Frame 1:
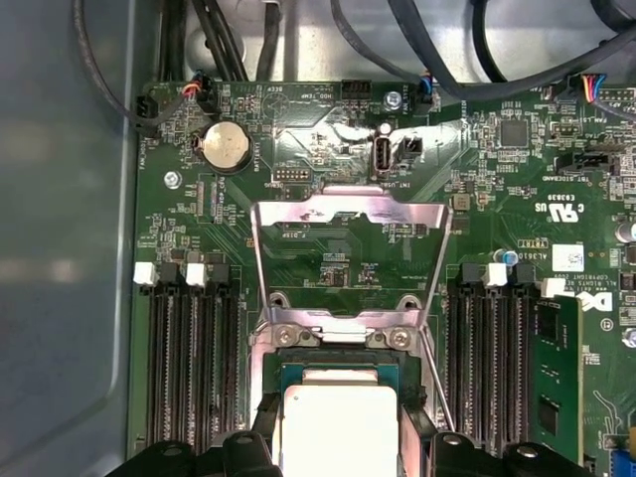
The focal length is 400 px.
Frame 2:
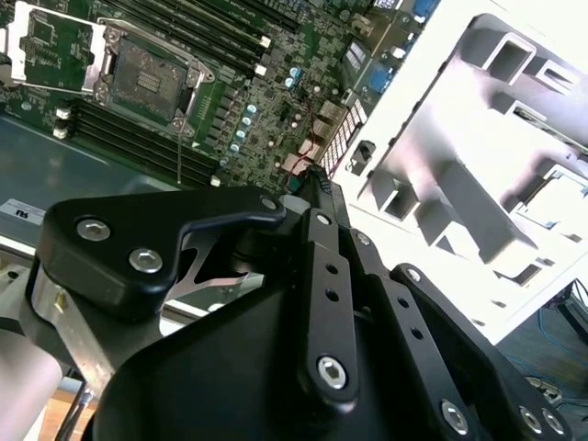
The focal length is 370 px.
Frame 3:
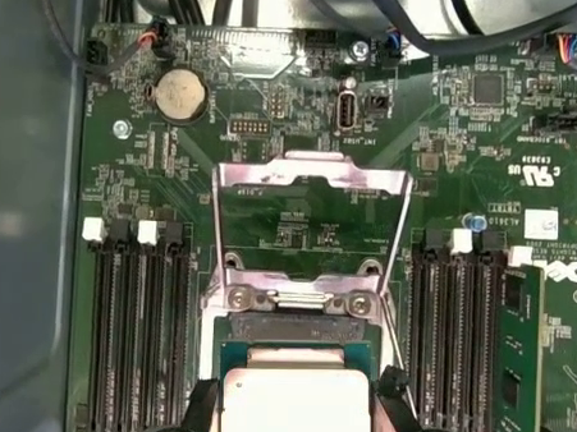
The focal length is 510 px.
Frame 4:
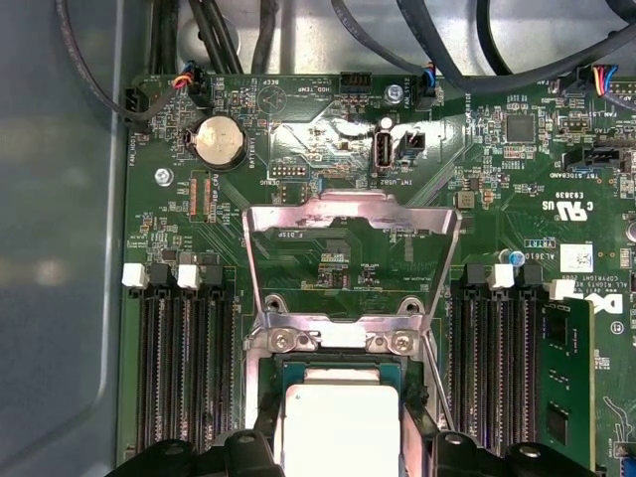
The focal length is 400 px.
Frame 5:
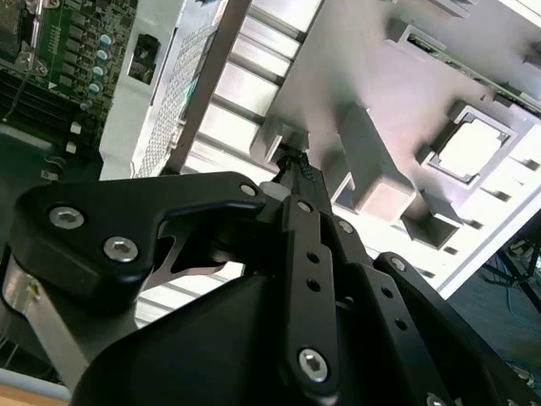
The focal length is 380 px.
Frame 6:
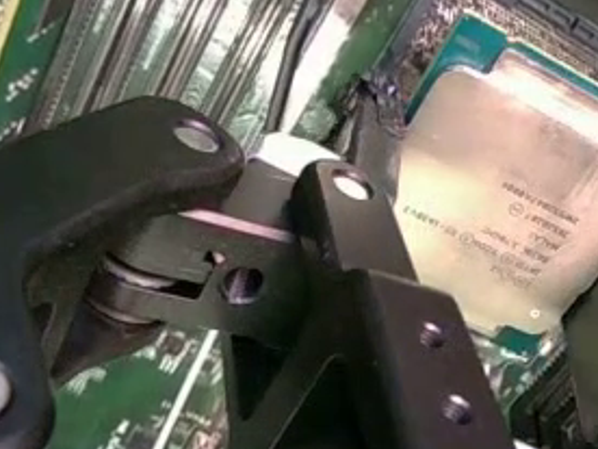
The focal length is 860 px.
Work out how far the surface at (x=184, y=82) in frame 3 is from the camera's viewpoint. Roughly 19.6cm
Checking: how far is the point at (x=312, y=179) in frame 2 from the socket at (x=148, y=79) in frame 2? Roughly 23.4cm
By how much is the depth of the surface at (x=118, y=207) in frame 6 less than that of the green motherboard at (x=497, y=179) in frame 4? 6.5cm
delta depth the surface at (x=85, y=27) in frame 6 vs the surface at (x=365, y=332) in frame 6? Roughly 7.5cm
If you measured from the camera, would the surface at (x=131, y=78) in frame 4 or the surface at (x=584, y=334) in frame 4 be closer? The surface at (x=584, y=334) in frame 4
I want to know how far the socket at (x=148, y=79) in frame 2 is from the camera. Roughly 31.8cm
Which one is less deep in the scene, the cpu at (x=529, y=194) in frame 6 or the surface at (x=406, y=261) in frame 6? The surface at (x=406, y=261) in frame 6
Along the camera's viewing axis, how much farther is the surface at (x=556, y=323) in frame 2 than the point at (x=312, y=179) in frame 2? Roughly 146.6cm
